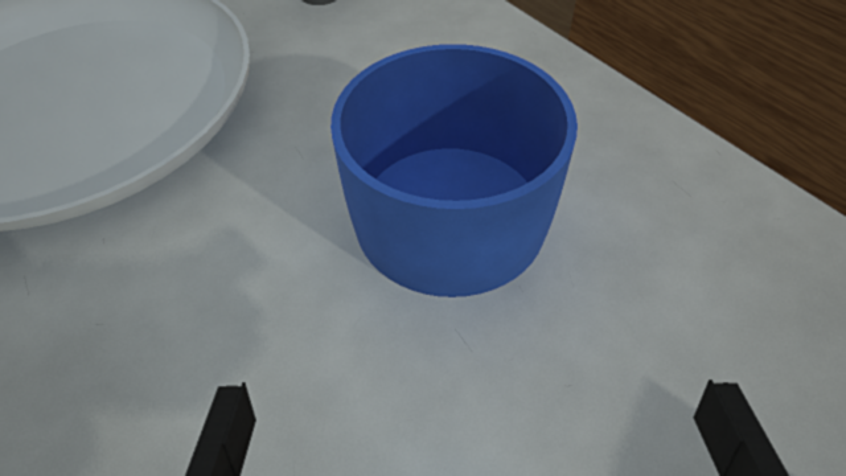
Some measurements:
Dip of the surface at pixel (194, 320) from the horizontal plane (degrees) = 0
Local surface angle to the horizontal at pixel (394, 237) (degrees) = 89
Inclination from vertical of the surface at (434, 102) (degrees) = 2
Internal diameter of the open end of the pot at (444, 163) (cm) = 10.0
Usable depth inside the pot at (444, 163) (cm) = 6.5
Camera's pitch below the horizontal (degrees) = 52
